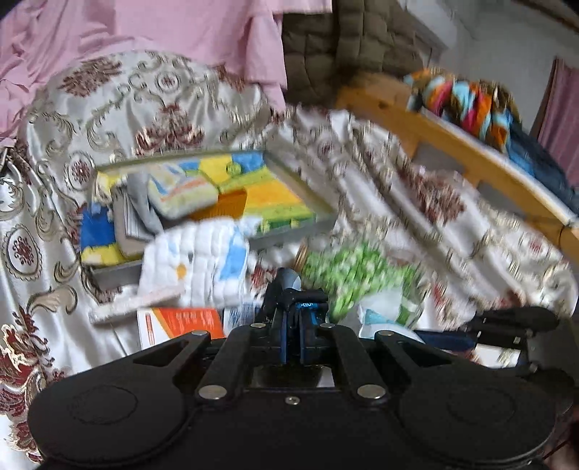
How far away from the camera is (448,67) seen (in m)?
1.711

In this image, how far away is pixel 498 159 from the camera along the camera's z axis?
0.452m

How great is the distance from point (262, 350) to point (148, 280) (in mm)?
190

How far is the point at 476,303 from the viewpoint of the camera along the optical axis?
33.0cm

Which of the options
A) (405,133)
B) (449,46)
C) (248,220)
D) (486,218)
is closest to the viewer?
(248,220)

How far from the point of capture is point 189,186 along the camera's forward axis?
0.318 m

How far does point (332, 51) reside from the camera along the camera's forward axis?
65.0cm

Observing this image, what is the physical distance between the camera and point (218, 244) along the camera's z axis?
0.268 meters

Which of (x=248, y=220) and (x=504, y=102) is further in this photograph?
(x=504, y=102)

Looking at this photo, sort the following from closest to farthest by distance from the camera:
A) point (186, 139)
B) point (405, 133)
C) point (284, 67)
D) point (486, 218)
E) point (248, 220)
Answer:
point (248, 220) → point (486, 218) → point (186, 139) → point (405, 133) → point (284, 67)

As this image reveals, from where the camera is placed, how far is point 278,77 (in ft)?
2.168

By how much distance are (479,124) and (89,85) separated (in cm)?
85.8

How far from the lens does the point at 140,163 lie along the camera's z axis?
39.7cm

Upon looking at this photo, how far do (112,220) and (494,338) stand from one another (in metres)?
0.427

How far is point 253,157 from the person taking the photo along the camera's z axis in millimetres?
517

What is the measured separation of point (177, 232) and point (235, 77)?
570mm

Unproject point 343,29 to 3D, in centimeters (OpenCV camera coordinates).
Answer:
(14.4, -62.4, 56.8)

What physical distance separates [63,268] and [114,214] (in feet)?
0.310

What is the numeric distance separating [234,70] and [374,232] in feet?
2.175

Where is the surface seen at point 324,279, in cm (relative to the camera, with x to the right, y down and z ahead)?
(3.4, 3.2, 29.9)

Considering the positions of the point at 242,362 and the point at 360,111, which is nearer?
the point at 242,362

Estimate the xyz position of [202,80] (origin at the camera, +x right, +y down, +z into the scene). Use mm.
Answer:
(-203, -379, 495)

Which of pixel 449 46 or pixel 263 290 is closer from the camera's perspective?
pixel 263 290
